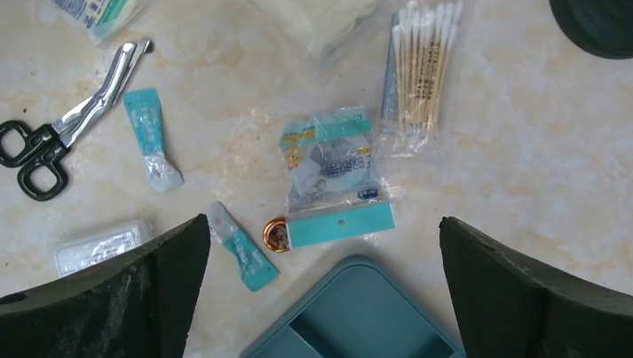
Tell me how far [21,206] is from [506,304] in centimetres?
34.2

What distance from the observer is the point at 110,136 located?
291 mm

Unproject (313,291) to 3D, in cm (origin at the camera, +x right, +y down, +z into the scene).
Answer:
(-0.2, 8.2, 28.1)

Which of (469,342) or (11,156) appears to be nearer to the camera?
(469,342)

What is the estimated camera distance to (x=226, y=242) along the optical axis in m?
0.29

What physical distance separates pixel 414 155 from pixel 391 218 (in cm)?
4.9

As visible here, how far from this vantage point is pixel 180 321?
0.12 meters

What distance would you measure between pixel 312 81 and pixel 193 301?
18.9cm

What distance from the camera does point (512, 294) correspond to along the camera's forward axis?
3.49 inches

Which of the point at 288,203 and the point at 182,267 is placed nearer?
the point at 182,267

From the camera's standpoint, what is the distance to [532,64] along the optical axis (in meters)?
0.27

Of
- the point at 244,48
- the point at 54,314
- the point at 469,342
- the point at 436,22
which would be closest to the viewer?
the point at 54,314

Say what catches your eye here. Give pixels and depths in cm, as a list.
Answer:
- sachet (335, 173): 27.3 cm
- swab pack (419, 67): 26.7 cm

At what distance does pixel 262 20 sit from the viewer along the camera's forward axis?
275mm

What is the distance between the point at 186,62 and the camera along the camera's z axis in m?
0.28

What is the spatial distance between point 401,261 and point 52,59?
11.80 inches

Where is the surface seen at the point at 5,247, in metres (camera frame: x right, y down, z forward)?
(-0.240, 0.053, 0.306)

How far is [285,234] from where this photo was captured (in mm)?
289
